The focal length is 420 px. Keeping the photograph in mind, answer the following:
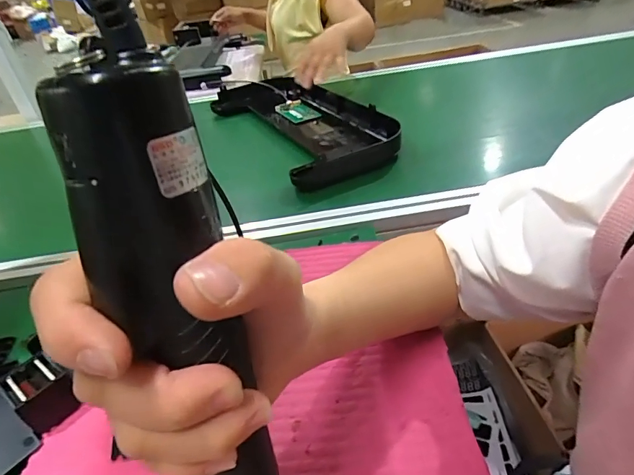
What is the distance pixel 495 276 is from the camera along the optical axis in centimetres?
29.0

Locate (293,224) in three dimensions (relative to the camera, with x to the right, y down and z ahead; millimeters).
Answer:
(-30, -17, 539)

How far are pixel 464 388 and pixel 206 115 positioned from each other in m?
0.864

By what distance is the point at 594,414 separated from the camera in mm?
249

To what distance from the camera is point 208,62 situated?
1088 mm

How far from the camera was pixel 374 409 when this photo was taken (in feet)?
1.032

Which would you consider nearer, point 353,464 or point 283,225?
point 353,464

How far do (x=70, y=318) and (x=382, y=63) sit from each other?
7.645ft

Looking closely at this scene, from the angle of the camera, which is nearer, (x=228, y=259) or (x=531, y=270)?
(x=228, y=259)

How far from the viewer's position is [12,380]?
1.128 feet

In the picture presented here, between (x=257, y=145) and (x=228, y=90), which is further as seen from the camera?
(x=228, y=90)

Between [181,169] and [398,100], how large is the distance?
102.3cm

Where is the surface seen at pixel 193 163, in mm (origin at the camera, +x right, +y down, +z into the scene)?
(-35, -21, 122)

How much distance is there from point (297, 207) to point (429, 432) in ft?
1.124

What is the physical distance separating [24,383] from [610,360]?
41.9 centimetres

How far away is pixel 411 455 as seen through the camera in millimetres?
280

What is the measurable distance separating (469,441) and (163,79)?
283mm

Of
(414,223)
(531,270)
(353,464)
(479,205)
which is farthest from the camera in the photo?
(414,223)

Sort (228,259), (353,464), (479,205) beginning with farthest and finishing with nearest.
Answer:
(479,205)
(353,464)
(228,259)

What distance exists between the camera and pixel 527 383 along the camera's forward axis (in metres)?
1.012

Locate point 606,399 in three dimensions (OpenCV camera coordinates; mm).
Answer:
(165, 92, 236)

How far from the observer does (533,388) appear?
99.2 cm

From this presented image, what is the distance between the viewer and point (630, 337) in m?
0.219
